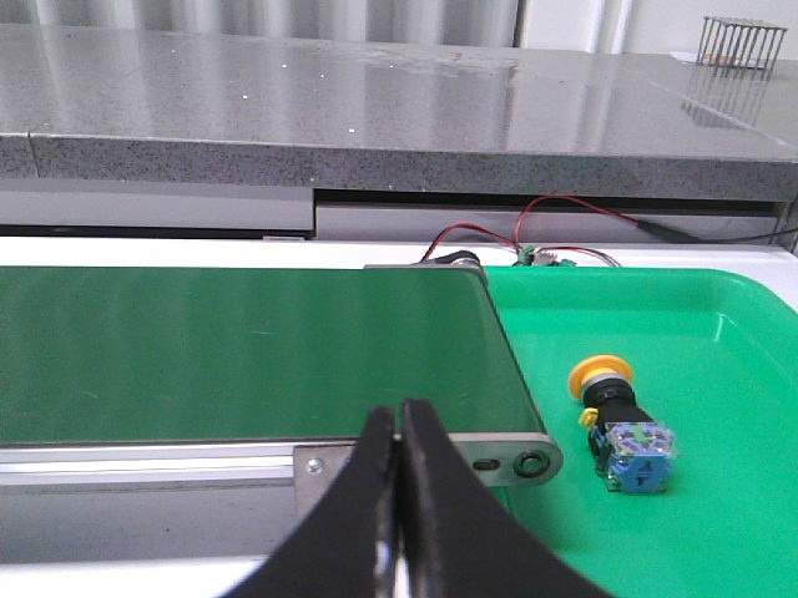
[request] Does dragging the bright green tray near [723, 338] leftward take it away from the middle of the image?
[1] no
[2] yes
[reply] [1]
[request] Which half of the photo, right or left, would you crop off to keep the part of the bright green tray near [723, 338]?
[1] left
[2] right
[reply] [1]
